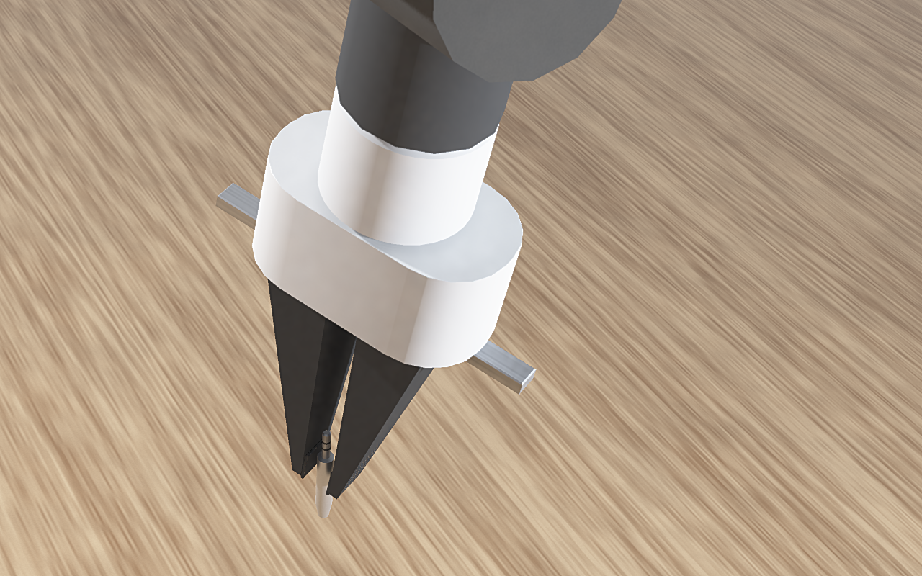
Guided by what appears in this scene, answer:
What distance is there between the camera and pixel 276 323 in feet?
2.309

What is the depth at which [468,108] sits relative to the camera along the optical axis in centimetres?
59.4

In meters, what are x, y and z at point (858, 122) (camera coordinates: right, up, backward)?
(0.398, 0.166, -1.931)

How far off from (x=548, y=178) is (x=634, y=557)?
550mm

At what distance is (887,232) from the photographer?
167.8cm

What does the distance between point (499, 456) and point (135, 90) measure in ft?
1.813

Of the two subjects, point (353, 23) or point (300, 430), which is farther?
point (300, 430)

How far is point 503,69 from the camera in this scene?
55.7 cm

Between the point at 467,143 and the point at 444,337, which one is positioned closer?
the point at 467,143

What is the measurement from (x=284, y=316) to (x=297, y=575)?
1.191 feet

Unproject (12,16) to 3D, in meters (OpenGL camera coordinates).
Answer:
(-0.386, 0.234, -1.664)

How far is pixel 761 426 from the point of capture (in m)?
1.303

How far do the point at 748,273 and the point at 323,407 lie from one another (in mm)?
837

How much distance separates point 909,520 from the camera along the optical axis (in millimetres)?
1235

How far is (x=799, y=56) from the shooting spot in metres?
2.085

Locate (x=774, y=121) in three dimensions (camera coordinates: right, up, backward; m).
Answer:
(0.304, 0.162, -1.874)

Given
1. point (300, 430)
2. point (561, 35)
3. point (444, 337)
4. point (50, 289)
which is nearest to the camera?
point (561, 35)

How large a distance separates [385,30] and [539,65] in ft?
0.159

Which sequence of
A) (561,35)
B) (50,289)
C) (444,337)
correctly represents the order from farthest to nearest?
(50,289), (444,337), (561,35)

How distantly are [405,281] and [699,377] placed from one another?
737mm

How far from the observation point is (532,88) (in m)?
1.801

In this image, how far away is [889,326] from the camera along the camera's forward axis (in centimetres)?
149.9

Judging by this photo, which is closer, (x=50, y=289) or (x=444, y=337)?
(x=444, y=337)
